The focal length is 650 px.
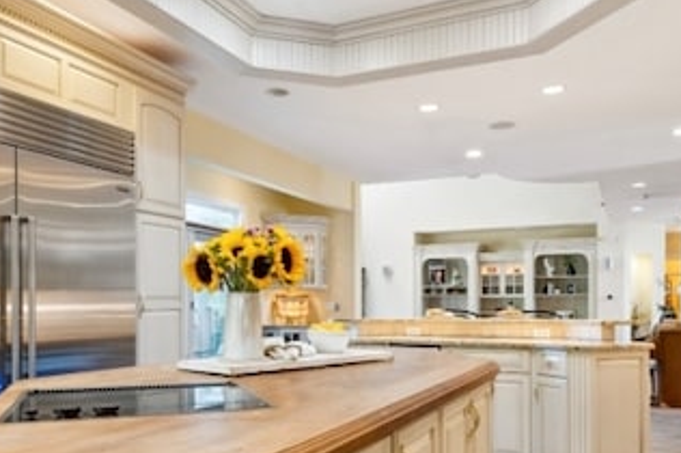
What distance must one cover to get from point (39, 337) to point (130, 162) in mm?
1090

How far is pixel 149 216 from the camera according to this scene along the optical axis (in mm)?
3710

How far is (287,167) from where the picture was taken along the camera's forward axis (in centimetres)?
600

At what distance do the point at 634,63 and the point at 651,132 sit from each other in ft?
5.42

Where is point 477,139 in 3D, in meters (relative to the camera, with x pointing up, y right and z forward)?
(0.68, 1.11, 5.47)

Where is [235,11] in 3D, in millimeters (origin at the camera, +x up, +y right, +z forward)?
(1055, -528, 3437)

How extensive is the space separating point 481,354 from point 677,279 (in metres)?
8.65

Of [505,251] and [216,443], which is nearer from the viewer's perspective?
[216,443]

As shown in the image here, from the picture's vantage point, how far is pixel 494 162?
6338mm

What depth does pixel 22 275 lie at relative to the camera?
2.90 metres

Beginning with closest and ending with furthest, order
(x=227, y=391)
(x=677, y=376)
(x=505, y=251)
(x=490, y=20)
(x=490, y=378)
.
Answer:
(x=227, y=391) → (x=490, y=378) → (x=490, y=20) → (x=677, y=376) → (x=505, y=251)

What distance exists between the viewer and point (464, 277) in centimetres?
1077

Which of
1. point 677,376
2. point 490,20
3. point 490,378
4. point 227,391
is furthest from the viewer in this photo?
point 677,376

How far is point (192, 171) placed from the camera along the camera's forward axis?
19.3 feet

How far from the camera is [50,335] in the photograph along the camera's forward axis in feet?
9.87

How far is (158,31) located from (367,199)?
8226mm

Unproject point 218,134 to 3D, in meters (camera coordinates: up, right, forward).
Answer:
(0.66, -0.92, 5.02)

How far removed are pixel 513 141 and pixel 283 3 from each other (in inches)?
108

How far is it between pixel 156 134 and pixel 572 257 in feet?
26.3

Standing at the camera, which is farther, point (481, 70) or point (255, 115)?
point (255, 115)

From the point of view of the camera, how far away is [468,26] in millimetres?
3485

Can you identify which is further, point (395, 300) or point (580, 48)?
point (395, 300)

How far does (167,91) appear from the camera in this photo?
3951mm
